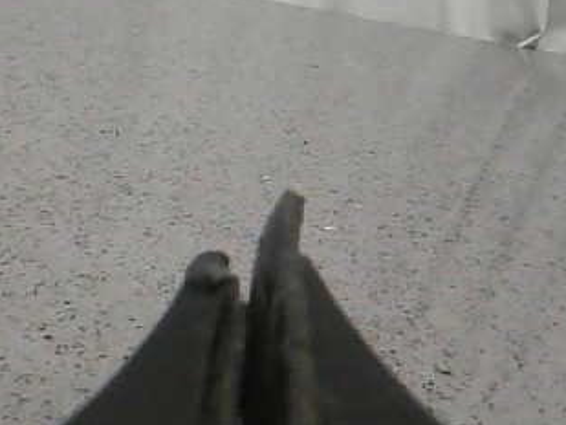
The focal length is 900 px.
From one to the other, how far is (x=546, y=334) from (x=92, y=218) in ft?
0.582

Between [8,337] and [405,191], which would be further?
[405,191]

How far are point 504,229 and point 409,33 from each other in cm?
37.8

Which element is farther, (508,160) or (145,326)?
(508,160)

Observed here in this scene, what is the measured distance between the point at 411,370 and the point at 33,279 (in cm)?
12.9

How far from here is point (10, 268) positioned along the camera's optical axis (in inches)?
12.10

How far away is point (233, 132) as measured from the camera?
46.5cm

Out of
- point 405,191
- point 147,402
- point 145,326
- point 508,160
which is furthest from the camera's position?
point 508,160

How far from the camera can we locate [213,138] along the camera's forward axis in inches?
17.77

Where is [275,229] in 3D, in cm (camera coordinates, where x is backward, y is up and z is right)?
(-13.2, -0.2, -0.1)

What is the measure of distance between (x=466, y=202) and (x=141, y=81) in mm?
196

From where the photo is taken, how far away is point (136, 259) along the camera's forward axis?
330 millimetres

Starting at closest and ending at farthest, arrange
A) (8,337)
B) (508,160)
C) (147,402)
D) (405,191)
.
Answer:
(147,402), (8,337), (405,191), (508,160)

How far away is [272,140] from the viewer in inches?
18.44

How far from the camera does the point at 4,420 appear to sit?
0.243 metres

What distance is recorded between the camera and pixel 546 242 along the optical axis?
420mm

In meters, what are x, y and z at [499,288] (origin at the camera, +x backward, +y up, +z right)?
(-0.369, -0.030, 0.087)

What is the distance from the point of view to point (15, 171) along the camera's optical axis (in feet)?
1.227

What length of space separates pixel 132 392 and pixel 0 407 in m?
0.176

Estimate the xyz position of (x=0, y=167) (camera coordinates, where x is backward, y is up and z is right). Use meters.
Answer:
(-0.373, 0.019, -0.118)

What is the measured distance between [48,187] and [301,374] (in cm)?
29.6

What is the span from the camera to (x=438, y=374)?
305mm
